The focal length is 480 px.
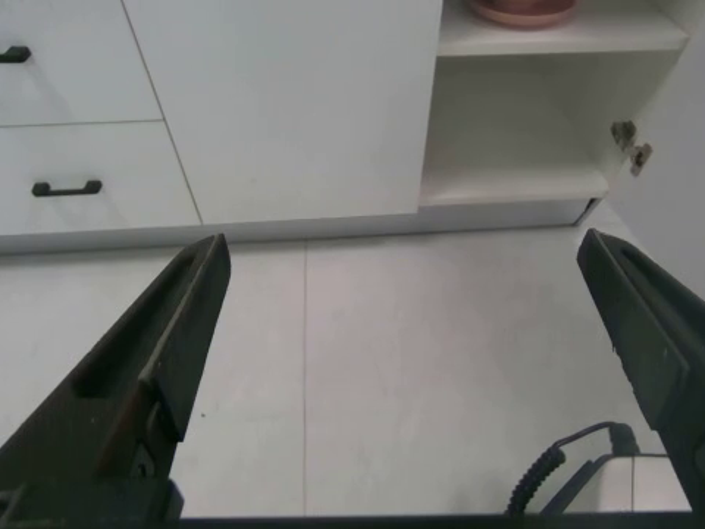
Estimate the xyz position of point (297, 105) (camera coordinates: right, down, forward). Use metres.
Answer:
(-0.080, -0.230, 0.700)

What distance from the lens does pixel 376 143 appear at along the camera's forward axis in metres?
0.765

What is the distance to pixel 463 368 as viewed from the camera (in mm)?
796

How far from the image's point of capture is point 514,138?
100.5 centimetres

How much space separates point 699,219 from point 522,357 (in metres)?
0.346

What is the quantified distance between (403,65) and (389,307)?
1.347 feet

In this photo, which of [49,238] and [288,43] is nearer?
[288,43]

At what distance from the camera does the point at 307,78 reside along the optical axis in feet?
2.200

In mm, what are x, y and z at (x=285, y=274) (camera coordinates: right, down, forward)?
(-128, 19, 922)

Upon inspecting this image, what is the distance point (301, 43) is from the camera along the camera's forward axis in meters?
0.633

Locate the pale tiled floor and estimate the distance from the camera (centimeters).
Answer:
[375, 366], 79.6 centimeters

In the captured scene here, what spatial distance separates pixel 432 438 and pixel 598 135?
64.8cm

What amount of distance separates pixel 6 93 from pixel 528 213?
896 mm

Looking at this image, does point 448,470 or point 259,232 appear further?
point 259,232

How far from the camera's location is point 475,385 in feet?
2.539

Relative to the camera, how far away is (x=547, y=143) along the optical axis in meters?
0.998

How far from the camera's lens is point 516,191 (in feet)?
2.928
